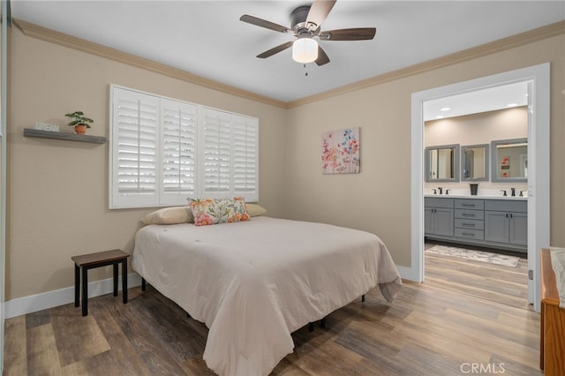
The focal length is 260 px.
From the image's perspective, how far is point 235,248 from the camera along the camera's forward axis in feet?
6.19

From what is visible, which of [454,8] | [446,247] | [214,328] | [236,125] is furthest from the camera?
[446,247]

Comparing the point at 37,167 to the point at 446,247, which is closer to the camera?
the point at 37,167

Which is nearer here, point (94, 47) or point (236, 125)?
point (94, 47)

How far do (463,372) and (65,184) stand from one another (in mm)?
3564

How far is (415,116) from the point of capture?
319 centimetres

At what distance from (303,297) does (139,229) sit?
2.13 metres

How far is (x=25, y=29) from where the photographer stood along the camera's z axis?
7.73 ft

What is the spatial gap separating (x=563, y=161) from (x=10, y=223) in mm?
4888

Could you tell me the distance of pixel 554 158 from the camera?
238 cm

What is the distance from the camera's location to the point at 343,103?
3.88 m

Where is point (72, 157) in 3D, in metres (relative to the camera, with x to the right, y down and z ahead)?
(-2.07, -0.30, 2.61)

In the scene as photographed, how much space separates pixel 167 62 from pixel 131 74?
0.42 meters

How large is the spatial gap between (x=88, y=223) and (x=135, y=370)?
1696mm

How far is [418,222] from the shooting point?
316cm

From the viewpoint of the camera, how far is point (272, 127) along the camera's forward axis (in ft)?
14.8

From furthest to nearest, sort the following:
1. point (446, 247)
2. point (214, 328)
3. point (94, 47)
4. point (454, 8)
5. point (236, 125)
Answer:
point (446, 247) → point (236, 125) → point (94, 47) → point (454, 8) → point (214, 328)

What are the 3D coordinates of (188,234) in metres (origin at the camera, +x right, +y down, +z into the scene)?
(-0.86, 0.42, 2.41)

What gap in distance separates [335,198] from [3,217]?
11.7 feet

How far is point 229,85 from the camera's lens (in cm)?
382

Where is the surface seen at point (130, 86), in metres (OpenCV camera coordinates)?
(-1.71, -1.13, 2.97)

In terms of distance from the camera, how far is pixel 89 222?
2717 mm

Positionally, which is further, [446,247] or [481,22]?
[446,247]
